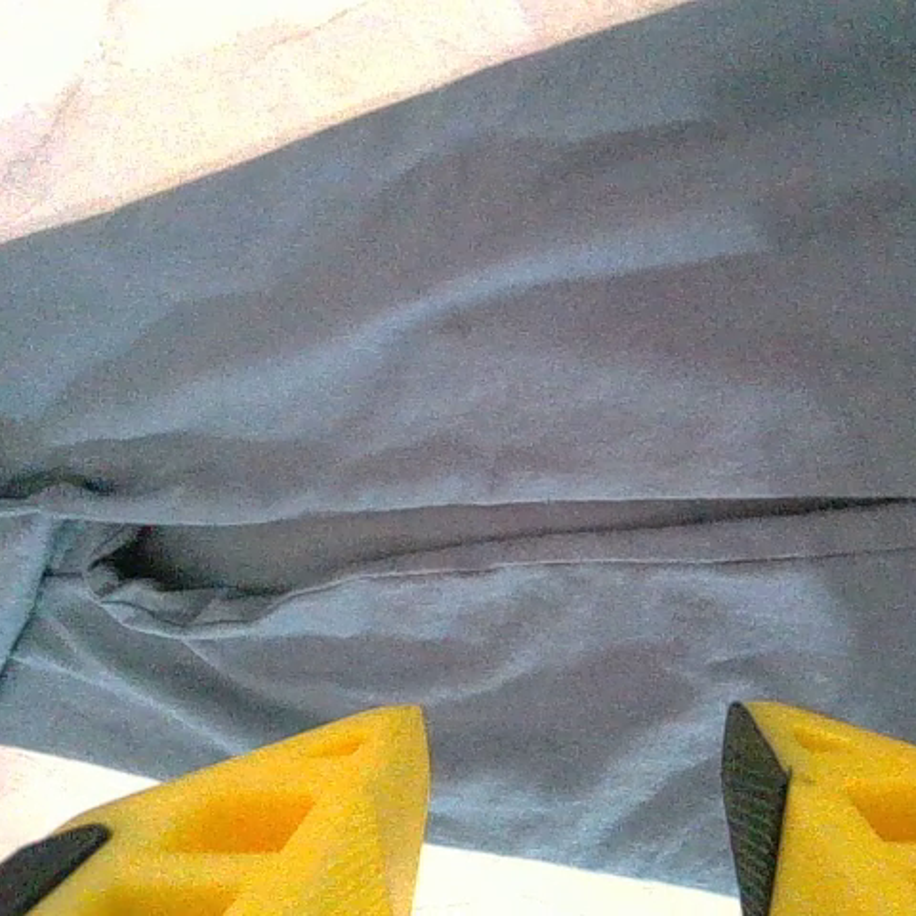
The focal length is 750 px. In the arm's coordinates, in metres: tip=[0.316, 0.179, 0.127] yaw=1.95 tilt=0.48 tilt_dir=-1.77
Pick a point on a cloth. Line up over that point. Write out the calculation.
Cloth: pixel (710, 281)
Where the gripper would land: (749, 512)
Offset right in the image ≈ -0.011 m
Offset up in the image ≈ 0.058 m
Image right, in the arm's axes = (cos(yaw), sin(yaw)) = (cos(1.95), sin(1.95)) = (-0.370, 0.929)
Image up, in the arm's axes = (-sin(yaw), cos(yaw)) = (-0.929, -0.370)
Move = offset right · image right + offset up · image up = -0.011 · (-0.370, 0.929) + 0.058 · (-0.929, -0.370) = (-0.050, -0.032) m
New position = tip + move = (0.316, 0.179) + (-0.050, -0.032) = (0.266, 0.147) m
Distance to move = √((-0.050)² + (-0.032)²) = 0.059 m
Lined up to begin with (within 0.02 m)? 0.059 ≥ 0.02, so no
